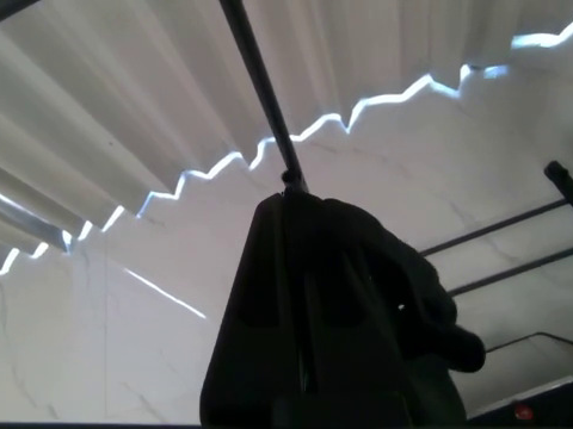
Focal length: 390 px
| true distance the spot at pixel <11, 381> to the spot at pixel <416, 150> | 1.78 meters |
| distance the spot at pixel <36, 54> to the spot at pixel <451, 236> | 1.32 meters |
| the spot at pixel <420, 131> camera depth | 1.48 meters |
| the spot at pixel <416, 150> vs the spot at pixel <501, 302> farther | the spot at pixel <416, 150> |
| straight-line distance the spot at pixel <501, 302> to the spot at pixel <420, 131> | 0.65 meters |
